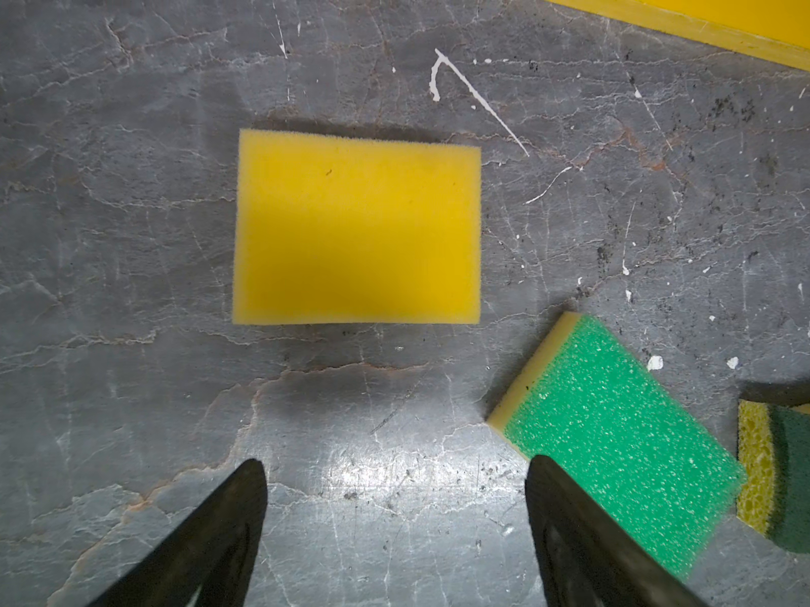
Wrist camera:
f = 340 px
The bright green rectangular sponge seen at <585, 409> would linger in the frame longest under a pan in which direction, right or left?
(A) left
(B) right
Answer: B
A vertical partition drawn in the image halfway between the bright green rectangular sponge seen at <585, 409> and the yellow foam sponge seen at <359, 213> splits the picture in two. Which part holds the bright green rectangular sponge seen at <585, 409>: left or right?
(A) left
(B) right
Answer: B
